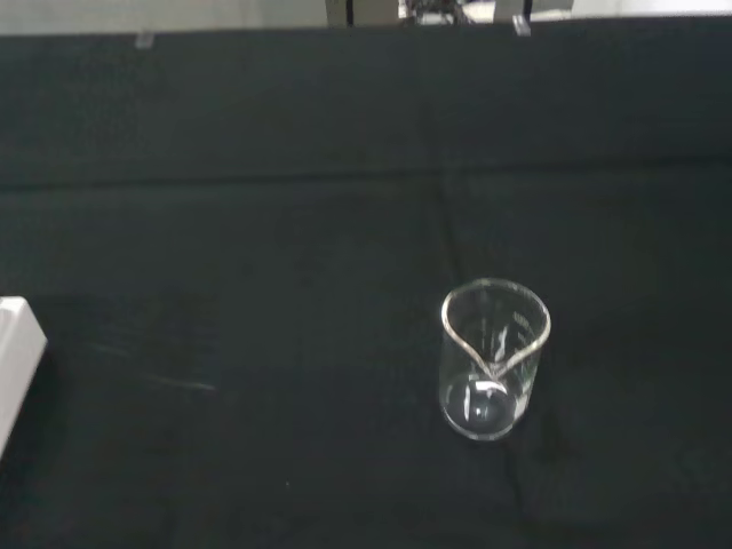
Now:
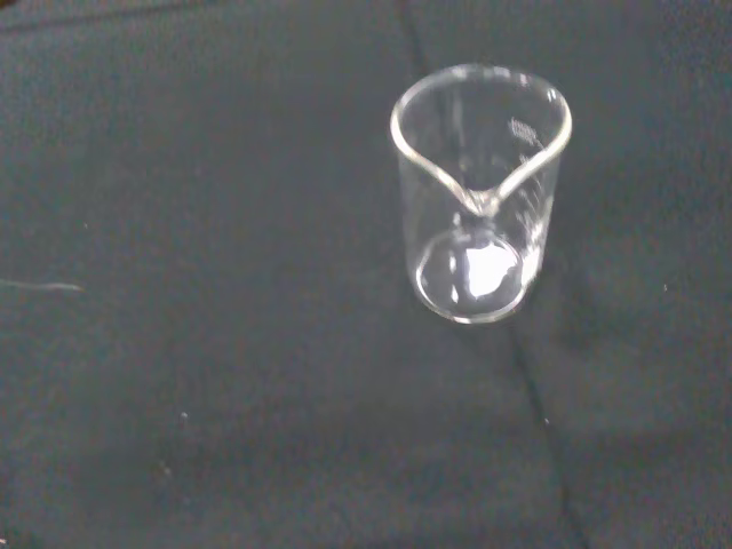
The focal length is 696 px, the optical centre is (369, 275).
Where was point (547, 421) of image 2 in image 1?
[525, 511]
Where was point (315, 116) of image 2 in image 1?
[375, 276]
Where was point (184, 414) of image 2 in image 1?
[286, 484]
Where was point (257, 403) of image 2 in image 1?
[335, 481]
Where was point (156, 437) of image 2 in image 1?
[267, 498]
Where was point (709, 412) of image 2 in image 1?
[630, 514]
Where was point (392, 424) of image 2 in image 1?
[424, 504]
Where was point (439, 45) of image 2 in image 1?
[465, 231]
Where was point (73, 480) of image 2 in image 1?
[213, 523]
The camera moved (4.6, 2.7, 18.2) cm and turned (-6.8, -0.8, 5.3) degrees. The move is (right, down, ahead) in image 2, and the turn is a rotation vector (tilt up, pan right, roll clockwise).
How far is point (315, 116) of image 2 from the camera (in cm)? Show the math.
Same point in image 1: (375, 276)
Lens distortion: small
With the camera's turn undone = (375, 276) rotated by (6.8, 0.8, -5.3) degrees = (381, 192)
Disparity in y = 192 - 116 = 76 px
Pixels from centre = 192 - 275 = -83 px
Depth = (focal length · move down - pixels from centre · move ahead) / disparity = (696 · 2.7 - (-83) · 18.2) / 76 = (1879.2 - (-1510.6)) / 76 = 3389.8 / 76 = 44.6 cm
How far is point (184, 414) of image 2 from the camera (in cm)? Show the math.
Same point in image 1: (286, 484)
Lens distortion: small
With the camera's turn undone = (286, 484) rotated by (6.8, 0.8, -5.3) degrees = (313, 403)
Disparity in x = 313 - 184 = 129 px
Pixels from centre = 313 - 369 = -56 px
Depth = (focal length · move right - pixels from centre · move ahead) / disparity = (696 · 4.6 - (-56) · 18.2) / 129 = (3201.6 - (-1019.2)) / 129 = 4220.8 / 129 = 32.7 cm
